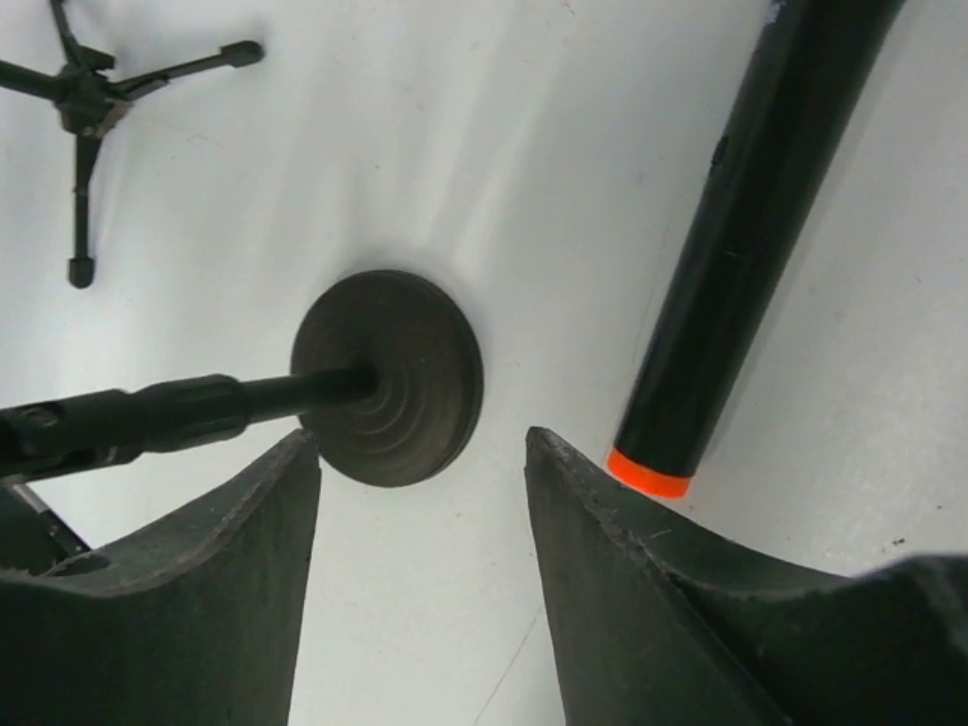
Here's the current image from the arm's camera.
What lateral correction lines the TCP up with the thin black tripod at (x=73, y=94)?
Maybe 210 mm left.
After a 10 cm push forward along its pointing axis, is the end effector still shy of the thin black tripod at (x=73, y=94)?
Yes.
